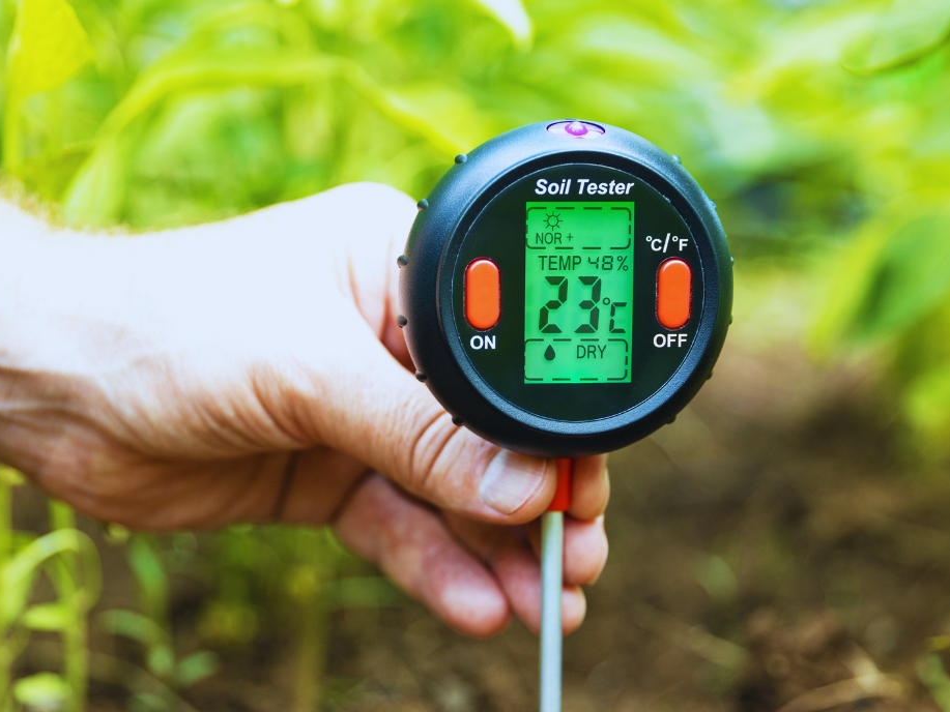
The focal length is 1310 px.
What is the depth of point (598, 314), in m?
0.259
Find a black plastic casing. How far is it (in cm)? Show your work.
Position in the image: (442, 277)
Endpoints: (432, 390), (685, 170)
Size in the image = √((685 - 432)² + (390 - 170)²) = 335 px
Real size ≈ 6.5 cm
Distance = focal length × real size / size in the image = 1310 × 6.5 / 335 = 25.4 cm
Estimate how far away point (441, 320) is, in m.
0.254
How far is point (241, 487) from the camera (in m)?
0.363
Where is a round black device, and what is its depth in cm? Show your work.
Position in the image: (565, 290)
Endpoints: (494, 442), (633, 135)
Size in the image = √((633 - 494)² + (442 - 135)²) = 337 px
Real size ≈ 6.6 cm
Distance = focal length × real size / size in the image = 1310 × 6.6 / 337 = 25.7 cm
